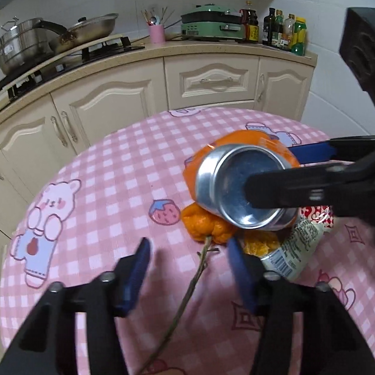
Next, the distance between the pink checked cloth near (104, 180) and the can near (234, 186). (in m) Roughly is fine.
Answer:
0.15 meters
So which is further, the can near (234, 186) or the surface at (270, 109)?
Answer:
the surface at (270, 109)
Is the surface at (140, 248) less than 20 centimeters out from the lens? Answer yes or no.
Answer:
yes
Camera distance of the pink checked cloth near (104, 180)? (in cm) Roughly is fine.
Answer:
19 centimeters
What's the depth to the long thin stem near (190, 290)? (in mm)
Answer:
114 millimeters
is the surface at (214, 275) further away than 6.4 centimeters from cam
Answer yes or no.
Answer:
yes
